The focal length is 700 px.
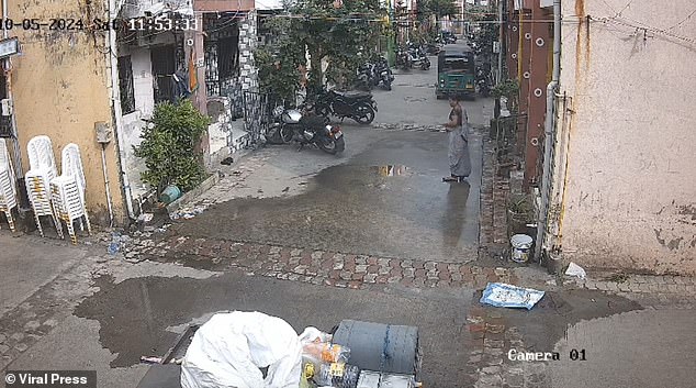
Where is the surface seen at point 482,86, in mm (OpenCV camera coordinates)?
(4469, -3575, 23359)

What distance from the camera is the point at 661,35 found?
723 centimetres

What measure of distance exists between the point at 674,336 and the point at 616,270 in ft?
4.72

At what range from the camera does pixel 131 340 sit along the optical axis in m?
6.66

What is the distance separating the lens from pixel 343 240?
931 cm

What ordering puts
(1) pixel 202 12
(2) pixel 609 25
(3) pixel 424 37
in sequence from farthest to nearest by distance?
(3) pixel 424 37
(1) pixel 202 12
(2) pixel 609 25

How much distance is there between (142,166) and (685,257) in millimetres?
8534

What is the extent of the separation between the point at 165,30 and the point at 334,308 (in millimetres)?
6207

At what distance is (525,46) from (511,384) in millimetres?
8692

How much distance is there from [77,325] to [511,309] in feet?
14.3

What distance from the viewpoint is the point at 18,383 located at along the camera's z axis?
19.5 feet

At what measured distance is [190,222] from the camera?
32.8ft

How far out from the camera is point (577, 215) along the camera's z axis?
788 centimetres

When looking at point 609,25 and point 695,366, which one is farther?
point 609,25

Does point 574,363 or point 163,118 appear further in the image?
point 163,118

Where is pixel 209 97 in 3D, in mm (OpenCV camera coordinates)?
(-2825, -1965, 14297)

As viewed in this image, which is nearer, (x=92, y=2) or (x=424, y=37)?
(x=92, y=2)

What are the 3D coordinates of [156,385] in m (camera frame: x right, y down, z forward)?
(-1.12, 1.12, 4.12)

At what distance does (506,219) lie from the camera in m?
9.82

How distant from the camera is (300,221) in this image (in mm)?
10070

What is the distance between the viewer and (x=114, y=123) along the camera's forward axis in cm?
912

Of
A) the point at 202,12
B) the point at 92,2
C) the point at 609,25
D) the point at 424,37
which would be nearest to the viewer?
the point at 609,25

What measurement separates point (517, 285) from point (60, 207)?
18.8ft
